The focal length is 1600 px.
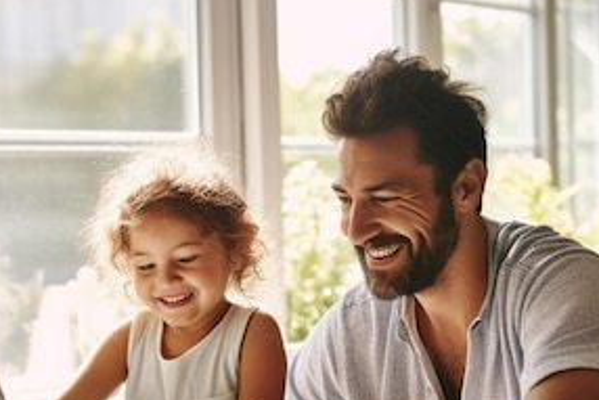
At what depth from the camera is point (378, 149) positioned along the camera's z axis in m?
2.30

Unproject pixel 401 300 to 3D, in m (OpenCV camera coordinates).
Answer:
(0.15, 0.15, 2.37)

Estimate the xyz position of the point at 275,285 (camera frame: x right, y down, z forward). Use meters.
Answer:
(-0.05, 0.19, 3.56)

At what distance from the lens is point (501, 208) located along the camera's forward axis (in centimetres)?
419

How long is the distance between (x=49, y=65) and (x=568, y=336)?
1475 millimetres

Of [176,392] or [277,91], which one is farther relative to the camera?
[277,91]

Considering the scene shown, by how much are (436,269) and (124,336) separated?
1.86ft

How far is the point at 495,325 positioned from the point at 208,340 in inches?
18.5

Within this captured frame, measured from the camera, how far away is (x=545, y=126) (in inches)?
178

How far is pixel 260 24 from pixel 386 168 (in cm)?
130

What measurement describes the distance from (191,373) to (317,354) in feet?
0.65

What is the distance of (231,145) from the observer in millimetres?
3530

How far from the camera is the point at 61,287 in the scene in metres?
3.16

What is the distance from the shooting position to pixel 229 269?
2.53m

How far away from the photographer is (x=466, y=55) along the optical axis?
4251mm

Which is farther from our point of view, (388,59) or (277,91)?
(277,91)

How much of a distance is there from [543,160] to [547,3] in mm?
453

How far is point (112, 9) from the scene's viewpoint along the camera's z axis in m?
3.30

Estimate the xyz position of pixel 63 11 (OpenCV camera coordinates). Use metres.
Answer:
(-0.47, -0.37, 3.21)

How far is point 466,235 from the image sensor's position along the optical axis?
7.67ft
